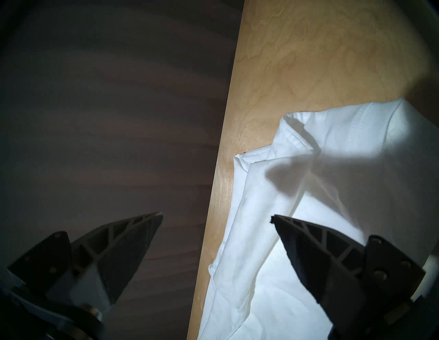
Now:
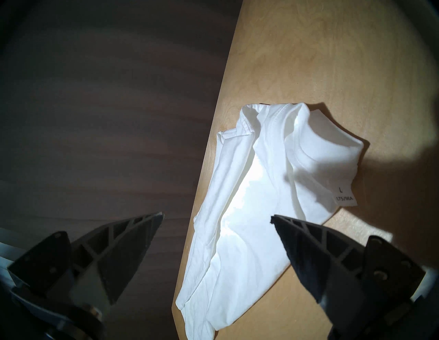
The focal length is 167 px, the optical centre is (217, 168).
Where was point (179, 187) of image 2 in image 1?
[174, 220]
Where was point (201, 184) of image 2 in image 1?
[212, 222]
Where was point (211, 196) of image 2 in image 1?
[238, 243]
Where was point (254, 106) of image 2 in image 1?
[295, 115]
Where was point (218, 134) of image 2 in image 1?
[235, 157]
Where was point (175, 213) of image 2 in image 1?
[171, 250]
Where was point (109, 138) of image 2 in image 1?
[91, 174]
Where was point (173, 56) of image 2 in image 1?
[158, 78]
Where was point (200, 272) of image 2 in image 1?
[225, 331]
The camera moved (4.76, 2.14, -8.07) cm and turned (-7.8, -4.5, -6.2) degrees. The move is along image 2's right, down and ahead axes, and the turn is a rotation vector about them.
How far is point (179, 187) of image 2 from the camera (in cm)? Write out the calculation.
Same point in image 1: (174, 220)
Lens distortion: small
With the camera's turn undone = (174, 220) rotated by (7.8, 4.5, 6.2) degrees = (185, 191)
Shift in x = 185 - 179 = 6 px, too small to triangulate
Depth by eye: about 102.9 cm
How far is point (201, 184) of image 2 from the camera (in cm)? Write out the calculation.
Same point in image 1: (212, 222)
Lens distortion: small
With the camera's turn undone = (212, 222) rotated by (7.8, 4.5, 6.2) degrees = (221, 198)
Shift in x = 221 - 201 = 20 px
Pixels from centre = 221 - 217 = 4 px
Depth = (focal length * move right - pixels from centre * move ahead) / shift = (167 * 4.76 - 4 * (-8.07)) / 20 = (794.92 - (-32.28)) / 20 = 827.2 / 20 = 41.4 cm
